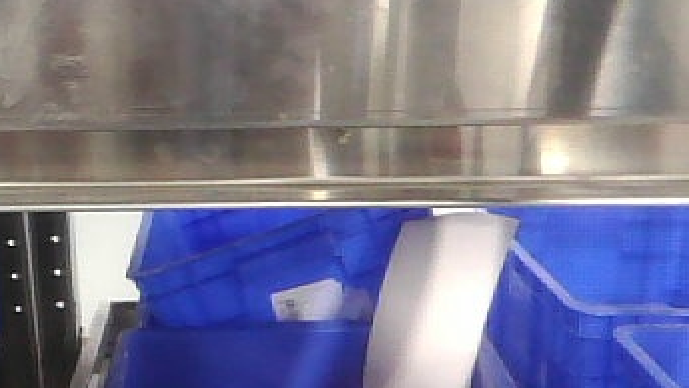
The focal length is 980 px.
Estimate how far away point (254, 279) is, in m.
0.98
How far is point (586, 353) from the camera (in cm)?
105.5
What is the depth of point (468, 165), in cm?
38.6
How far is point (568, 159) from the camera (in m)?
0.39
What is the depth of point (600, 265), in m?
1.44
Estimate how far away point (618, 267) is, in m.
1.45
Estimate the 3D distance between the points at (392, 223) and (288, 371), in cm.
17.9
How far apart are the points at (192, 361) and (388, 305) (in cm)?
19.9
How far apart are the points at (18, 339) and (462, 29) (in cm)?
107.6
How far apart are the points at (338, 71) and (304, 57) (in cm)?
1.3
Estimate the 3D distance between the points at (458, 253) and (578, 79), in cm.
59.7
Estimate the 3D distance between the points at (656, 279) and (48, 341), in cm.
87.2
